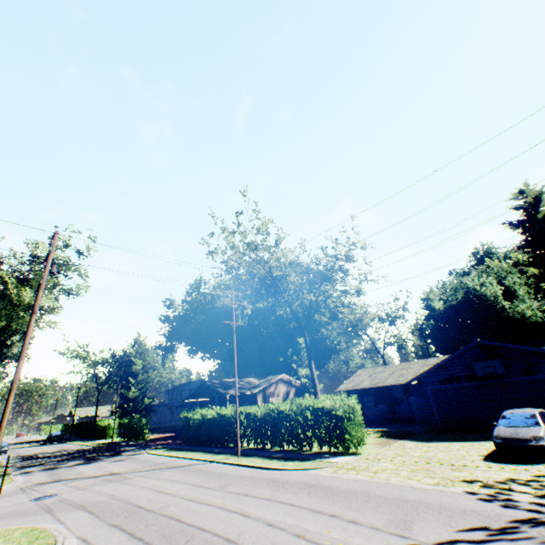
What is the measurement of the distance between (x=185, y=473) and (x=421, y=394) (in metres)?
18.0

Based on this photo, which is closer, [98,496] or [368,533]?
[368,533]

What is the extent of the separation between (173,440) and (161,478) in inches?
814

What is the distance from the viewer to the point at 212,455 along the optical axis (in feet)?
63.5

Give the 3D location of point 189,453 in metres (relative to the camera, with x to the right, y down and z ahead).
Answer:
(-6.45, 14.06, 21.17)

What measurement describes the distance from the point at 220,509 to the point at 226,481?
379 centimetres

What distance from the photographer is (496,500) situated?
7773mm

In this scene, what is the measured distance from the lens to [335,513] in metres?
8.05

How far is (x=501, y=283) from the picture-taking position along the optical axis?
50000mm

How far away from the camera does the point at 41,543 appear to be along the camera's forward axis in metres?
7.94

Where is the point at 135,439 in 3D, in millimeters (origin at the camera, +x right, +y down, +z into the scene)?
(-17727, 21703, 35344)

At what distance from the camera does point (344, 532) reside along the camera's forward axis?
22.7 ft

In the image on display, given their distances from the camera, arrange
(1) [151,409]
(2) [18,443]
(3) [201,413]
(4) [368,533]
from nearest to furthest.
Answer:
1. (4) [368,533]
2. (3) [201,413]
3. (1) [151,409]
4. (2) [18,443]

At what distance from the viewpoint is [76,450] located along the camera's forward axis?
33.6m

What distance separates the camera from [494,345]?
19.2 m

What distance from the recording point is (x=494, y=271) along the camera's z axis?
54094 mm

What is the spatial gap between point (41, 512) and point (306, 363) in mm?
54435

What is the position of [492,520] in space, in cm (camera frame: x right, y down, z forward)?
(542, 611, 671)

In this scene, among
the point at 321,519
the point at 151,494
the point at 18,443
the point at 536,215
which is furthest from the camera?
the point at 18,443

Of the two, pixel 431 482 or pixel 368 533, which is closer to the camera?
pixel 368 533

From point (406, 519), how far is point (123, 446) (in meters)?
34.2

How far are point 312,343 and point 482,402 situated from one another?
5518cm

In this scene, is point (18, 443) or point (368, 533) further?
point (18, 443)
